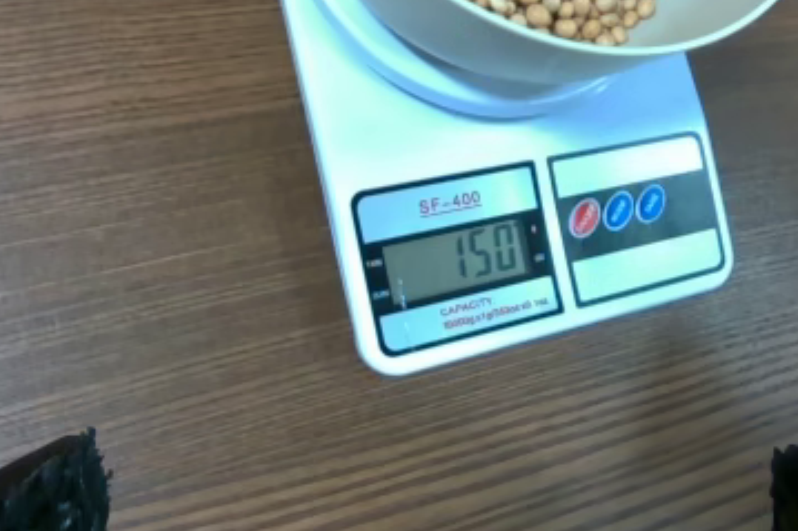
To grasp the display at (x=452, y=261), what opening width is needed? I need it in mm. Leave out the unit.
21

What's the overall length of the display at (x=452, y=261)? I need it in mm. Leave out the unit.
50

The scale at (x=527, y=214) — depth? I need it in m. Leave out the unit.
0.257

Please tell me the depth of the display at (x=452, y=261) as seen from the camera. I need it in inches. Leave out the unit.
9.7

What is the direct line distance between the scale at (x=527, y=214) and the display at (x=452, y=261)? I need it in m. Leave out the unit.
0.033

